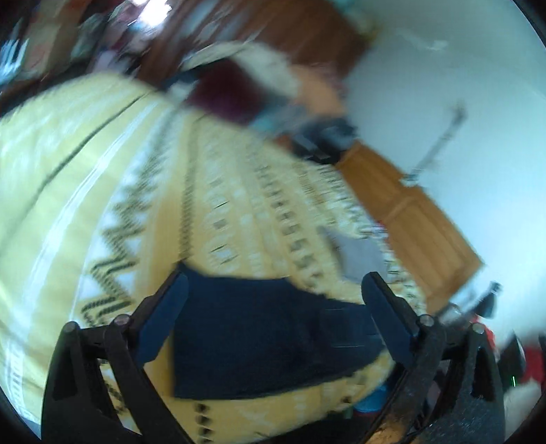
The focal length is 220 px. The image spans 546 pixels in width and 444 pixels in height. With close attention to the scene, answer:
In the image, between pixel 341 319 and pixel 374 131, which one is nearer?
pixel 341 319

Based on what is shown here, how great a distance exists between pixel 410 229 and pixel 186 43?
2.323 m

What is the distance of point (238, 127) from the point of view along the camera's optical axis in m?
1.408

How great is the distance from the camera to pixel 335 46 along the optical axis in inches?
65.71

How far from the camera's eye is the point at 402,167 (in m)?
1.388

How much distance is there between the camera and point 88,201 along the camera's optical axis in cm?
28.9

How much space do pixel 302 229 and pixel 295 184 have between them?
17.10 inches

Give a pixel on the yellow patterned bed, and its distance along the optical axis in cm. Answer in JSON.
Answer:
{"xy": [101, 191], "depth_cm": 32.9}

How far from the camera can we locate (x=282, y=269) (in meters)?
0.573

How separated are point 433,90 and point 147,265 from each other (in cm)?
221.2

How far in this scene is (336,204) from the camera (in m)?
1.169

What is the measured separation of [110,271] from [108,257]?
0.99 inches

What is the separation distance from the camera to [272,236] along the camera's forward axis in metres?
0.668

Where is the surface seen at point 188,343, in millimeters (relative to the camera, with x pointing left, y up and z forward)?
(119, -172, 249)

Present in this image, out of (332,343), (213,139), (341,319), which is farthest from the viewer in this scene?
(213,139)

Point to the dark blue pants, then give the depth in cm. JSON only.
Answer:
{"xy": [261, 330], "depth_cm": 33.6}

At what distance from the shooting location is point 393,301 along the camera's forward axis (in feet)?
0.256

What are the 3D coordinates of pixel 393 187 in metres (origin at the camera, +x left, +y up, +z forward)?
(-0.883, 0.245, 1.377)

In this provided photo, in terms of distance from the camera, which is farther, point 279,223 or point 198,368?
point 279,223
